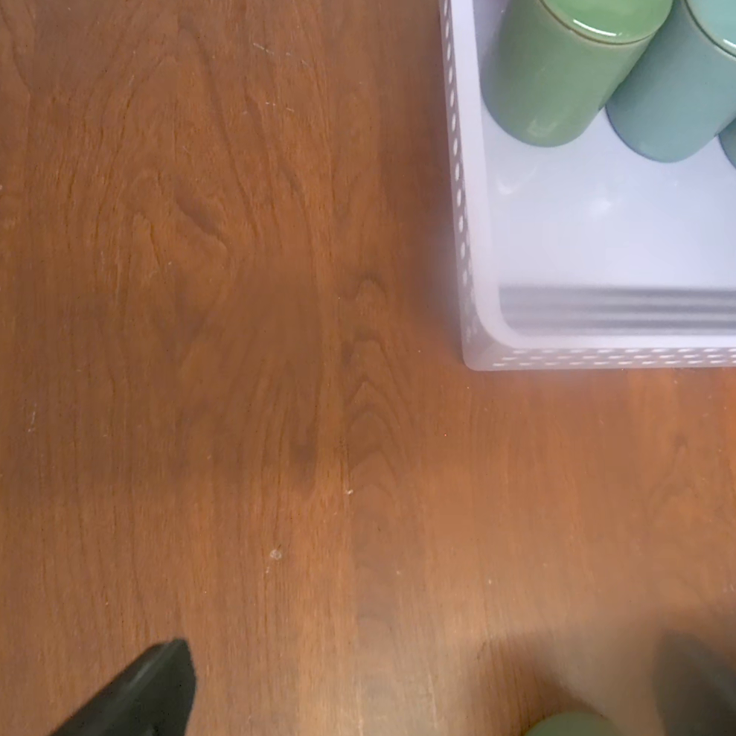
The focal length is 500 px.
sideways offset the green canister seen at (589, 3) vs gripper right by 8 cm
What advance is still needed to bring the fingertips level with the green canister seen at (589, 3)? 22 cm
